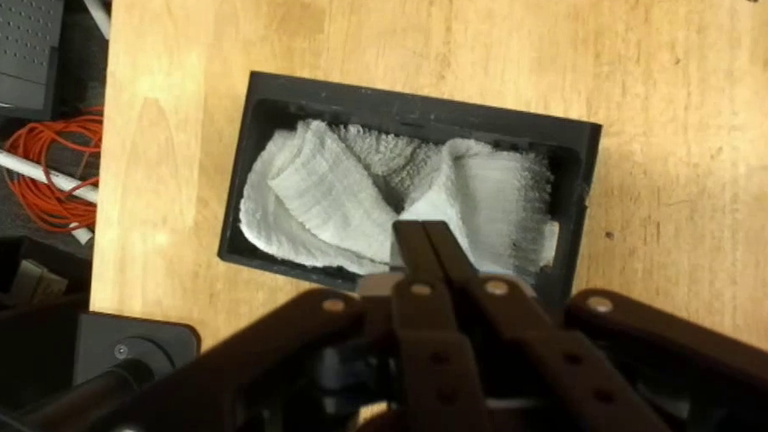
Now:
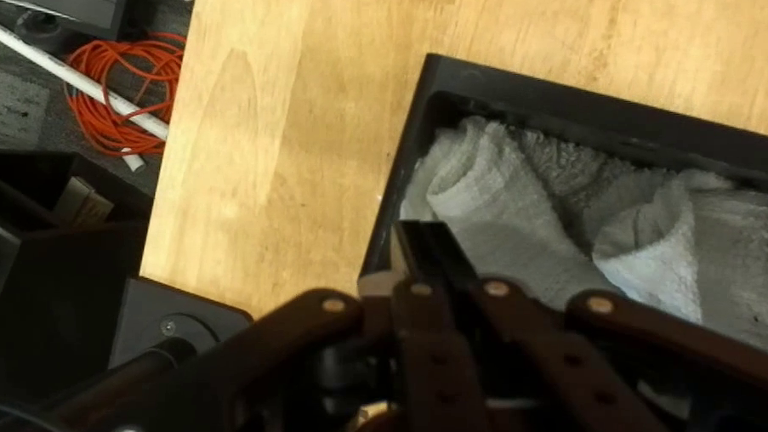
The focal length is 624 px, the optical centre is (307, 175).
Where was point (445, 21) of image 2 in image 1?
[318, 48]
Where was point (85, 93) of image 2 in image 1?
[26, 176]
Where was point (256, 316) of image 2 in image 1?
[205, 326]
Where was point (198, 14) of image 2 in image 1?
[112, 73]
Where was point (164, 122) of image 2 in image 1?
hidden
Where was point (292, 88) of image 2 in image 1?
[201, 123]
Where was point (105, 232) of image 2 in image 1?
[63, 305]
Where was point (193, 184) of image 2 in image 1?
[127, 220]
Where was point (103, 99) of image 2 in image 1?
[44, 178]
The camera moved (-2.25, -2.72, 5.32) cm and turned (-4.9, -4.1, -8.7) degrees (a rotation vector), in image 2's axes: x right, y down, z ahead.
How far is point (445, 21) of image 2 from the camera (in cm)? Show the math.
In image 1: (318, 48)
Lens distortion: small
Corrected for the turn = (318, 48) rotated by (4.9, 4.1, 8.7) degrees = (387, -3)
Disparity in x = 387 − 445 = -58 px
Pixels from centre = 387 − 307 = 80 px
Depth = (focal length × move right − pixels from centre × move ahead) / disparity = (624 × (-2.25) − 80 × 5.32) / (-58) = (-1404 − 425.6) / (-58) = -1829.6 / (-58) = 31.5 cm
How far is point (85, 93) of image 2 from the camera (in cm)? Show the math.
In image 1: (26, 176)
Lens distortion: small
Corrected for the turn = (26, 176) rotated by (4.9, 4.1, 8.7) degrees = (83, 85)
Disparity in y = 85 − 93 = -8 px, too small to triangulate
Depth ≈ 137.7 cm
